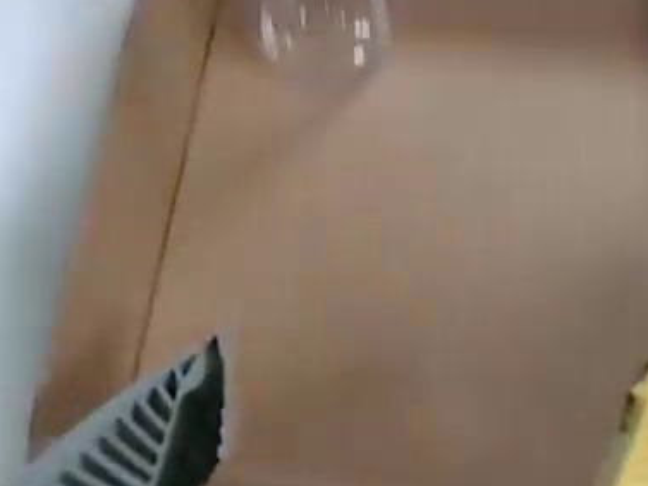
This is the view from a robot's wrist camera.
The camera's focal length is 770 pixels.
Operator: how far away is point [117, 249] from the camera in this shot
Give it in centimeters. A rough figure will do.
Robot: 16 cm
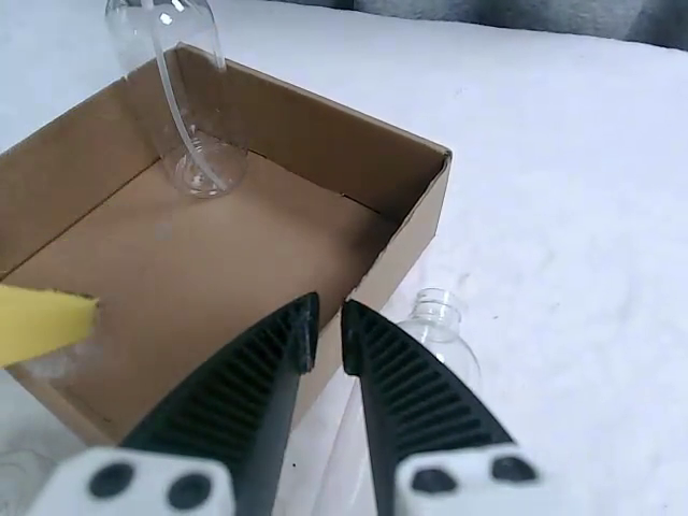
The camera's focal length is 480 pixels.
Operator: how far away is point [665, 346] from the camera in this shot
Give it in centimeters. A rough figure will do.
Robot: 22 cm
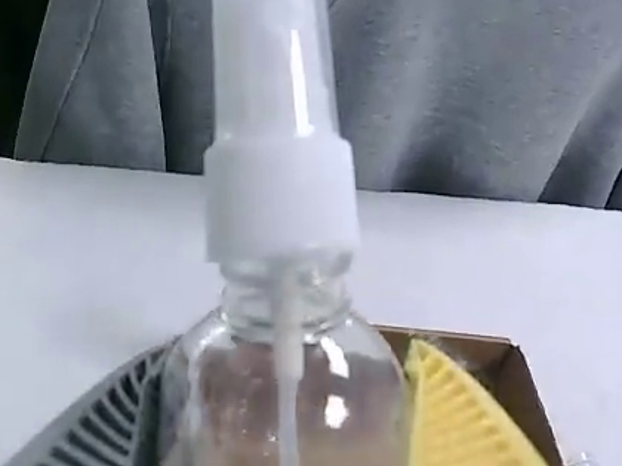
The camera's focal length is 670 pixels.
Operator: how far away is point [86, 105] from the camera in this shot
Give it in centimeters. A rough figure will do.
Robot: 54 cm
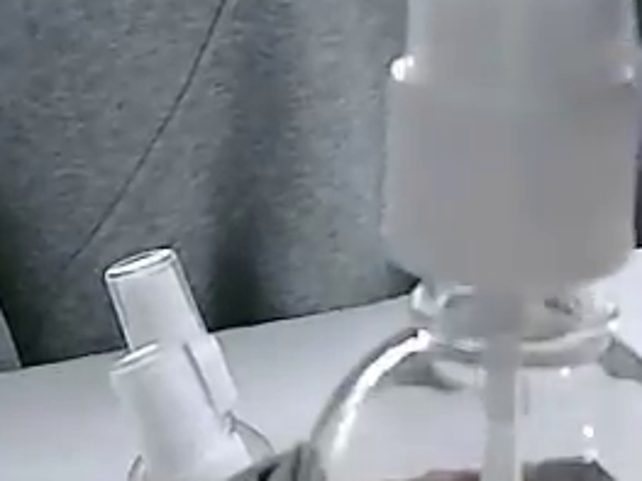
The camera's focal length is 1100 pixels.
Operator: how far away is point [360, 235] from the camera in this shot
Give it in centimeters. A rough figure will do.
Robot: 57 cm
